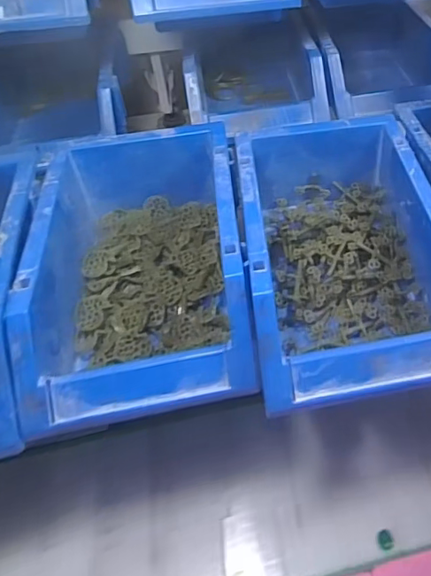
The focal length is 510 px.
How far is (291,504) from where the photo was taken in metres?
0.405

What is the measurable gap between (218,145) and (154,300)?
4.38 inches

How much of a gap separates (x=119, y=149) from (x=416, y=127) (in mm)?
221

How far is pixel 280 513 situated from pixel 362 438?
7.3cm

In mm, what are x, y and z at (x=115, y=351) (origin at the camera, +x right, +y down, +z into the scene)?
(-57, 30, 356)

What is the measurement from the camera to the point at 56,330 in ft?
1.105

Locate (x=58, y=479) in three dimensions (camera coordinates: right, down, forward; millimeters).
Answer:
(-101, 119, 436)

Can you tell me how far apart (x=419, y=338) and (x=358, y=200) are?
5.30 inches

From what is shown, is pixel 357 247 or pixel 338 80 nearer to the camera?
pixel 357 247

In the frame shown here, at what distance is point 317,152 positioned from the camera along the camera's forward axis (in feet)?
1.208

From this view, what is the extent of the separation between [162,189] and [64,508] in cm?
22.3

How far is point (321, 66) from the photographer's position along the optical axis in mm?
410

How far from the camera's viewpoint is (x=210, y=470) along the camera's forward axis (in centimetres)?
42.5

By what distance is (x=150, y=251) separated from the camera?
39.1 centimetres

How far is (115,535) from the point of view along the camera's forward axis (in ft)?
1.361

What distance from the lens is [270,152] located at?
37.1cm

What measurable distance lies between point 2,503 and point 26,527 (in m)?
0.024

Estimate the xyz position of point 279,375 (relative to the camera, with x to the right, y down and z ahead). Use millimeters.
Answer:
(37, 41, 295)

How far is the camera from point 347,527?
1.283 feet
